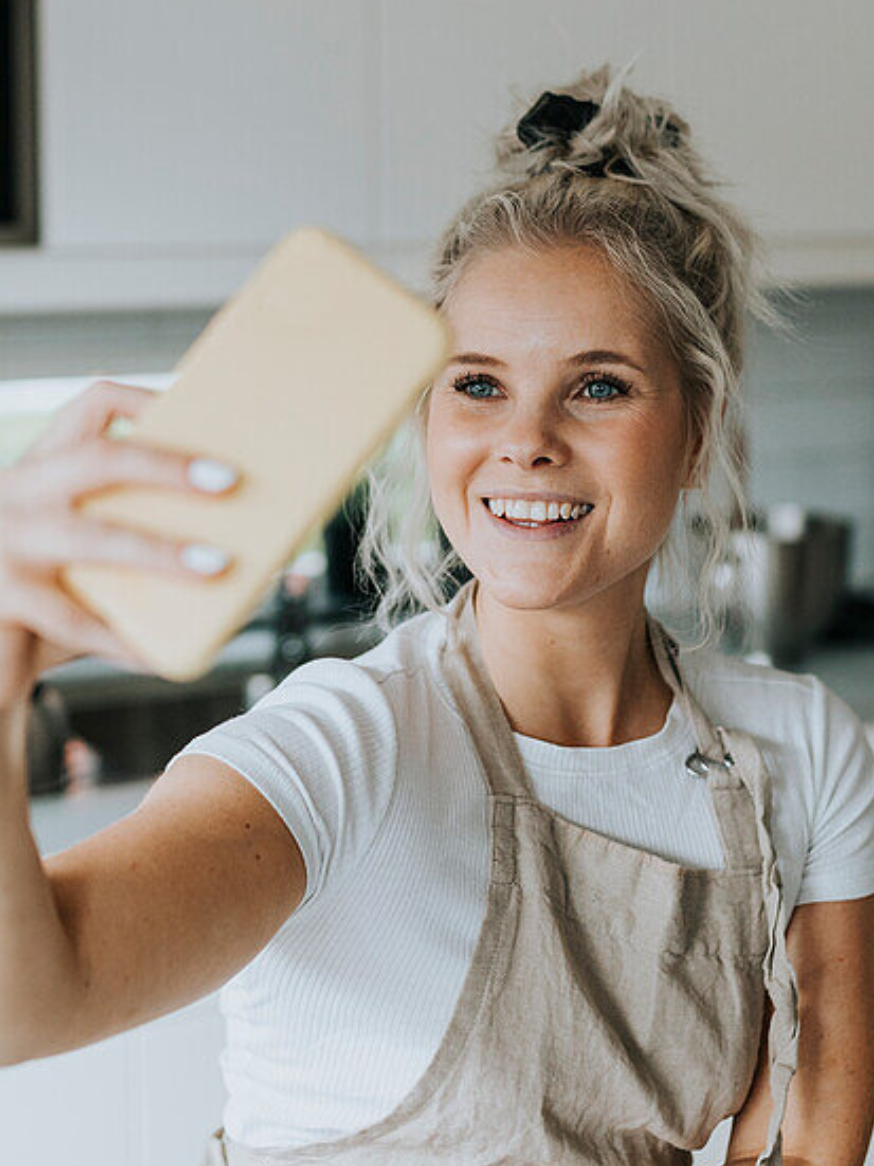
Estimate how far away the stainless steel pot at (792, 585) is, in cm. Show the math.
Opposite edges: (781, 504), (781, 667)
True span ≈ 22.9 cm
Span in the image = 667 - 504 = 163 px
Focal length ≈ 2030 px
Distance from the camera = focal length · true span / span in the image = 2030 · 22.9 / 163 = 285.2 cm
